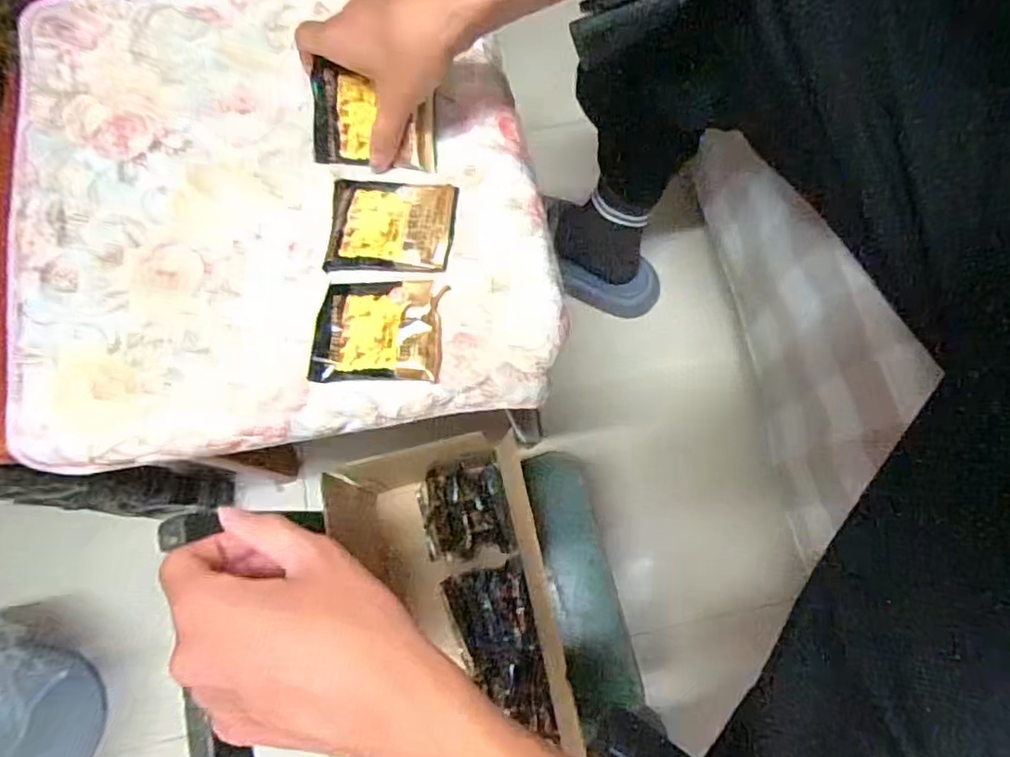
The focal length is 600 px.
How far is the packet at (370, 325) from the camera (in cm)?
42.8
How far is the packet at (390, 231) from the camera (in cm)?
45.4
